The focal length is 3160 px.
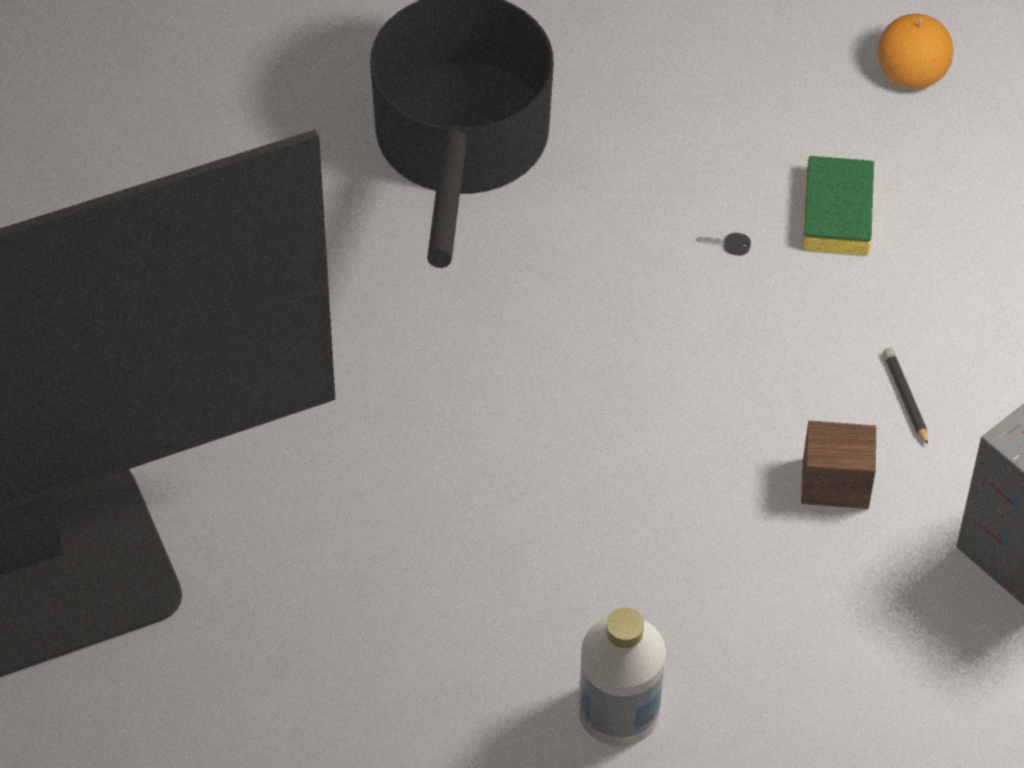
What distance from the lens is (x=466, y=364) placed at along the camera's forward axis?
2.829 meters

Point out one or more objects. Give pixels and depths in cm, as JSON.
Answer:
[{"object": "pencil", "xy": [905, 393], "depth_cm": 280.2}, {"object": "key", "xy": [731, 243], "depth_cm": 290.9}]

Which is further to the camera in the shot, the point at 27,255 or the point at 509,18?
the point at 509,18

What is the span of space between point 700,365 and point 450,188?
274mm

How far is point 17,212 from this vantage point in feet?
9.602

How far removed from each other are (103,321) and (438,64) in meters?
0.681

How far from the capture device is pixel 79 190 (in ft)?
9.654

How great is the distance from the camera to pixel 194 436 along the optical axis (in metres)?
2.621

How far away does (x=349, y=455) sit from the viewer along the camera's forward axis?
277.0cm

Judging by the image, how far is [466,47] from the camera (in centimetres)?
302.0

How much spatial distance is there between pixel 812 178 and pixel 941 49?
7.37 inches

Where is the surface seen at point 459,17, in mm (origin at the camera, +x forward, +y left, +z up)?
(2988, 50, 347)

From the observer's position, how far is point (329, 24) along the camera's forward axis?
3067mm

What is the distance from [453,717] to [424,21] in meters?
0.718

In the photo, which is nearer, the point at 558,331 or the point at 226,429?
the point at 226,429

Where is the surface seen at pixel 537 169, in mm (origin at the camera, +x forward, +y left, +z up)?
(2963, -24, 201)

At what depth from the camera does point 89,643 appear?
104.24 inches

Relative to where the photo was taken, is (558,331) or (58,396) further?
(558,331)
